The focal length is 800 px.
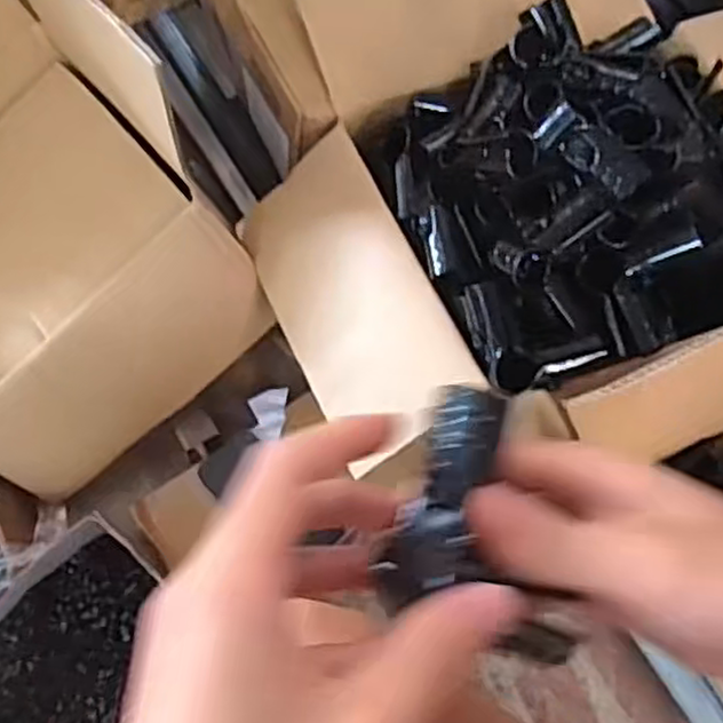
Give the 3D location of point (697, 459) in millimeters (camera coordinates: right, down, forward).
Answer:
(284, 84, 710)

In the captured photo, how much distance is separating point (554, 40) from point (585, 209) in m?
0.132

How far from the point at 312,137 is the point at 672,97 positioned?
0.283 meters

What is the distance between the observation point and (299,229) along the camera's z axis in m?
0.689

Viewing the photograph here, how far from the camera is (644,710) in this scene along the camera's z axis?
0.720m

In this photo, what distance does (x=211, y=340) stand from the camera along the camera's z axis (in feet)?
2.403

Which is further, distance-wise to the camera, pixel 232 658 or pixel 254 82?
pixel 254 82

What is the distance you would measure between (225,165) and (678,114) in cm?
48.6

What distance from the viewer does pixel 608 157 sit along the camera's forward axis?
557 millimetres

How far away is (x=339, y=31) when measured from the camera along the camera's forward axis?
0.695 meters

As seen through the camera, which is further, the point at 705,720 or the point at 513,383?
the point at 705,720

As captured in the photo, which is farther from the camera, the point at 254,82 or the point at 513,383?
the point at 254,82

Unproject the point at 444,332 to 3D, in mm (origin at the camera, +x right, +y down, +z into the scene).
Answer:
(60, -22, 601)

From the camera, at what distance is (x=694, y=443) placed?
2.356 ft

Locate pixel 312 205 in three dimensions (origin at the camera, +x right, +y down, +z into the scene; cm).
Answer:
(-4.3, -13.3, 68.1)

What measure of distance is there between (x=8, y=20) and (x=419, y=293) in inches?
18.94

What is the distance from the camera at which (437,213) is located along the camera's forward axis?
2.013 feet

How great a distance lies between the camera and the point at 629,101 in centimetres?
61.1

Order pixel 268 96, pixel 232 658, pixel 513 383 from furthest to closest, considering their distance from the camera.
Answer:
pixel 268 96
pixel 513 383
pixel 232 658

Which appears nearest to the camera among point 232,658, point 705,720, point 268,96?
point 232,658

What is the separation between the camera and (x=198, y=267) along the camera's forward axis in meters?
0.693

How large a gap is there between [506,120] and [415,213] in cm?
9.5

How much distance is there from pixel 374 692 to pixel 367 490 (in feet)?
0.265
